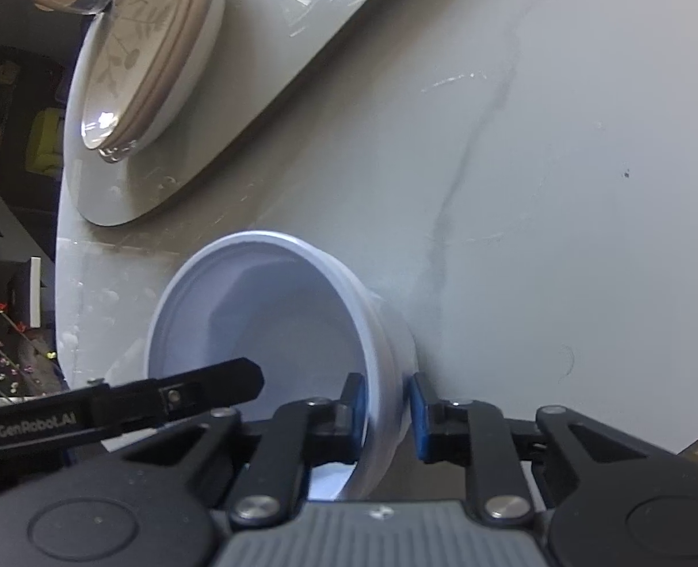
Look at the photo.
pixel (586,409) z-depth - 15.4 centimetres
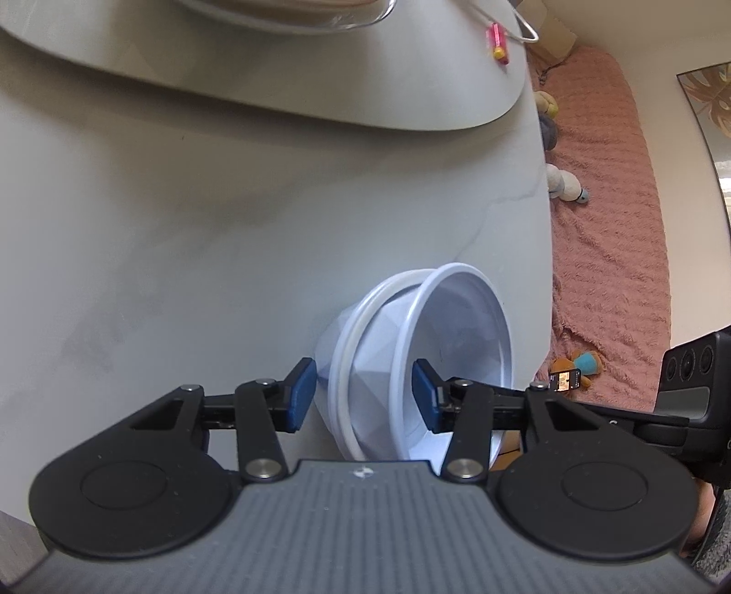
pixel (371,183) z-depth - 22.9 centimetres
